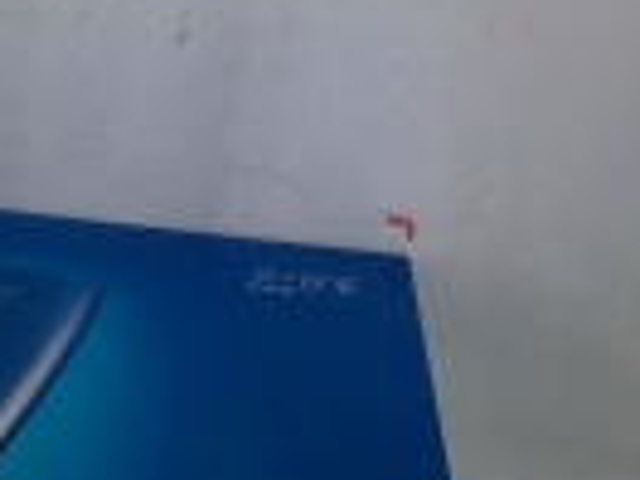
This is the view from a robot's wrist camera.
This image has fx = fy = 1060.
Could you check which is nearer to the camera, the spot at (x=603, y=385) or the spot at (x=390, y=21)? the spot at (x=390, y=21)
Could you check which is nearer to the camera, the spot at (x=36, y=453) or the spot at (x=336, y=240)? the spot at (x=36, y=453)
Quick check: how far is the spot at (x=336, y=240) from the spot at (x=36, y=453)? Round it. 15 cm
